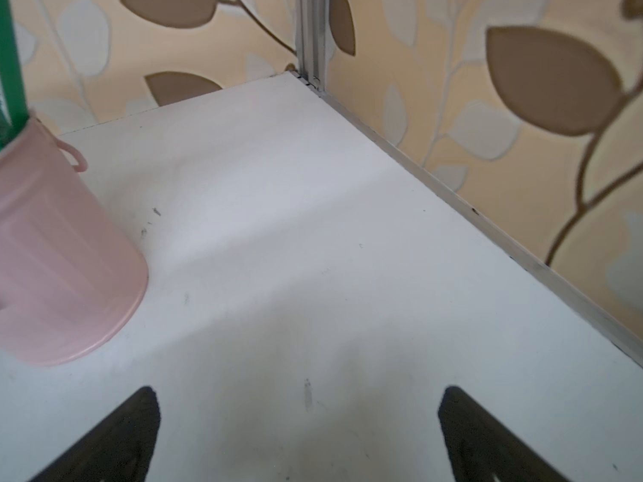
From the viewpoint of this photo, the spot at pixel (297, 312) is 19.6 centimetres away.
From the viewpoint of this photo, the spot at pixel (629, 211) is 20.7 centimetres away.
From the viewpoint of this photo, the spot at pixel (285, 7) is 42.1 centimetres away.
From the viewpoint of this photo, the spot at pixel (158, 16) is 35.4 centimetres away.
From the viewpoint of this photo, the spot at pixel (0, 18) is 9.4 centimetres away.
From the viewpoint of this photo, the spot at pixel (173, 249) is 22.6 centimetres away.
